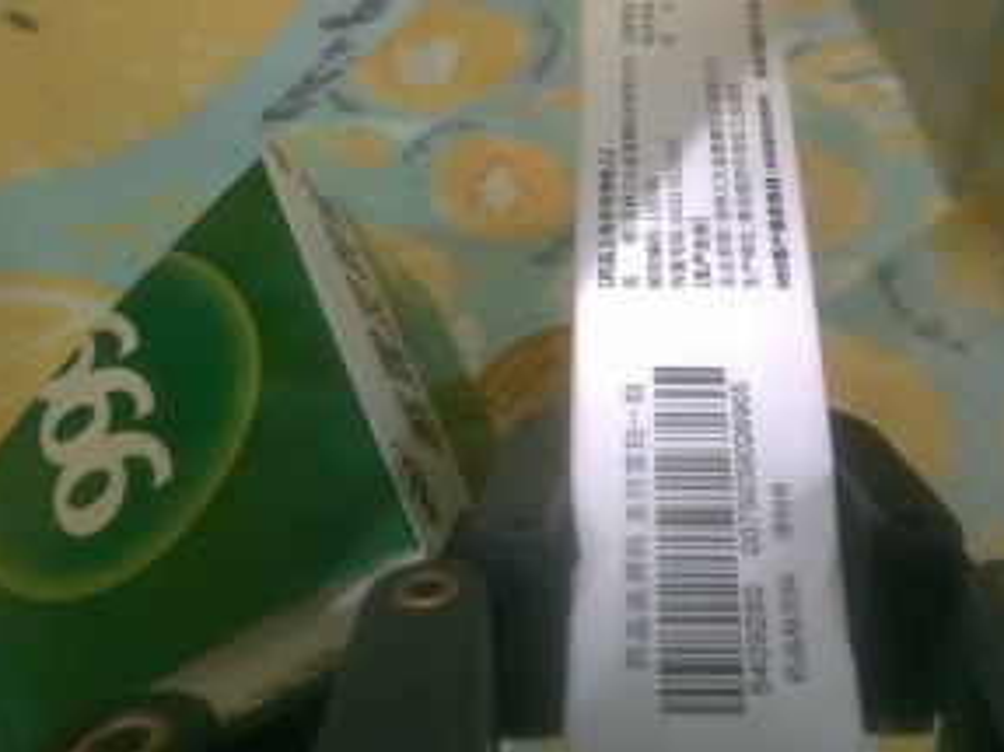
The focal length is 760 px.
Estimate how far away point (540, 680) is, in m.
0.073
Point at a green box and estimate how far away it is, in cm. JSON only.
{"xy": [134, 508], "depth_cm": 10.8}
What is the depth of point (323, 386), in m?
0.110
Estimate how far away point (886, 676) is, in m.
0.075
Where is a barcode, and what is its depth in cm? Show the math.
Position in the image: (694, 435)
Edges: (683, 367), (704, 713)
Size in the image = sqrt((704 - 683)**2 + (713 - 367)**2) = 347 px
True size ~ 3.6 cm
Distance from the camera = focal length * true size / size in the image = 760 * 3.6 / 347 = 7.9 cm
